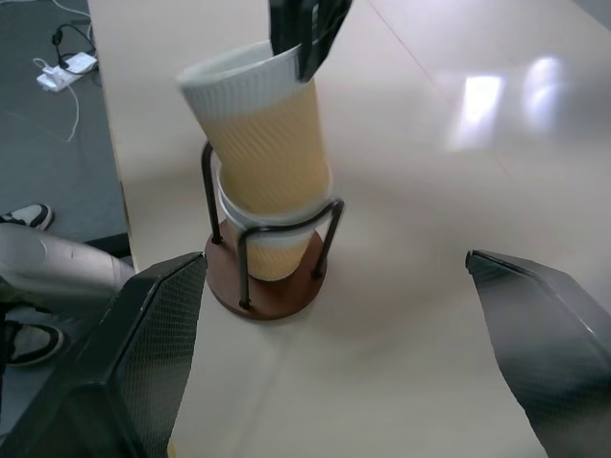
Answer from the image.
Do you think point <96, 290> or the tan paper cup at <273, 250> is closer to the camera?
tan paper cup at <273, 250>
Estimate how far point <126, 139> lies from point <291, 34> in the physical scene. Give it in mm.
290
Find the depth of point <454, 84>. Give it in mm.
497
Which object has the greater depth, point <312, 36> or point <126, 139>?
point <126, 139>
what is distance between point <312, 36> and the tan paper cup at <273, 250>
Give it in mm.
140
